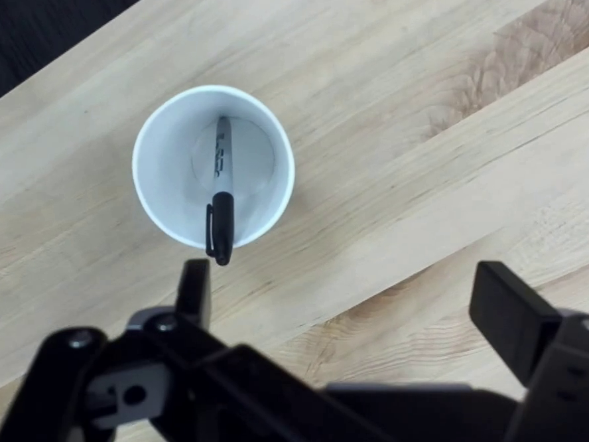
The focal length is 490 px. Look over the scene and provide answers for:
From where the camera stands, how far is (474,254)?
1.255 feet

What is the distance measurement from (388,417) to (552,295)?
34.9cm

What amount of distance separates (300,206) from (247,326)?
10.7 cm

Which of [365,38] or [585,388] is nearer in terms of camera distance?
[585,388]

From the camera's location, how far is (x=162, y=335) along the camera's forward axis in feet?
0.351

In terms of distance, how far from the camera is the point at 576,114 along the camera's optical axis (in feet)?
1.201

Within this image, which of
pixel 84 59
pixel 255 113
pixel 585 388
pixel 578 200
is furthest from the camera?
pixel 578 200

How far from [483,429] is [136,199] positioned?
0.327 m

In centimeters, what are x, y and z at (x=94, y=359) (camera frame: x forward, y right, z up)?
(9.7, -4.1, -2.9)

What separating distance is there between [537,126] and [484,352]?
0.576 feet

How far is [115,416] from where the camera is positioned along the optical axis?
108 millimetres

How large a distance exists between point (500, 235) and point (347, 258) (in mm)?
115

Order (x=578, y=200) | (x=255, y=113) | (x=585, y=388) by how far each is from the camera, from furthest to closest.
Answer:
(x=578, y=200) → (x=255, y=113) → (x=585, y=388)

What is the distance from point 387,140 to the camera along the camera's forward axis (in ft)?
1.204

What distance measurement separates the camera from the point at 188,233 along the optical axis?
0.276 metres

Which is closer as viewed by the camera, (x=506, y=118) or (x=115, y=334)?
(x=506, y=118)

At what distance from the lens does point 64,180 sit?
0.368 m

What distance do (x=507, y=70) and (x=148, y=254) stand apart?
297 mm

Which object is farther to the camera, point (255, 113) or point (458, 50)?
point (458, 50)

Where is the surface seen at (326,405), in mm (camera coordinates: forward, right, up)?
(81, 5, -31)

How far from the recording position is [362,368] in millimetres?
397

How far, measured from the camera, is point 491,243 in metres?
0.381

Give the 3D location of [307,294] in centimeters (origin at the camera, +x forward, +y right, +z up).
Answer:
(38.6, 1.0, -5.8)
